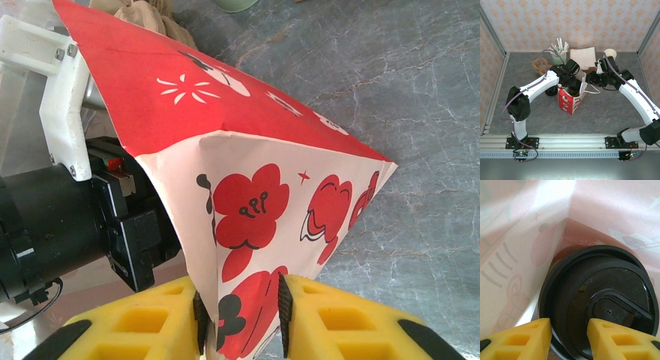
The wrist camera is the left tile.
[request] Is the gap between the fingertips and the red-and-white paper bag at column 255, row 203 smaller than 2 cm? Return a boolean.
[reply] false
